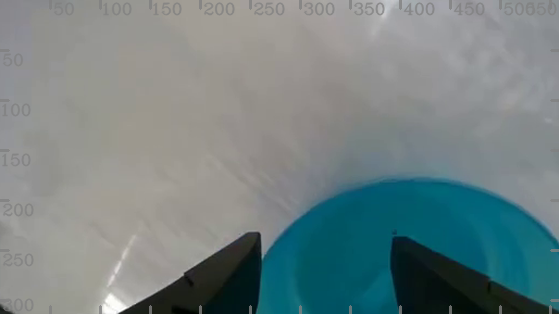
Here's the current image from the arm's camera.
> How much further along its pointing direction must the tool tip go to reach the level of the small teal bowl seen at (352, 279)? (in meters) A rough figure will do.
0.03 metres
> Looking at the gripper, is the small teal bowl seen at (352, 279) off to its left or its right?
right
